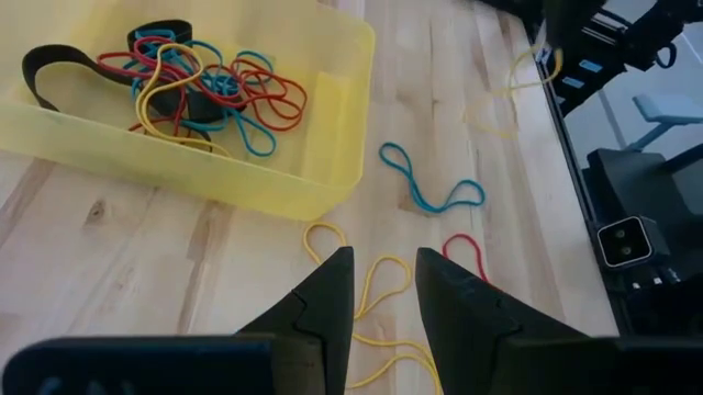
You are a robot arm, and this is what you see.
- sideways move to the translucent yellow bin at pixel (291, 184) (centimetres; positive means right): -5.0
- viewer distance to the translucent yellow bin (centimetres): 22.1
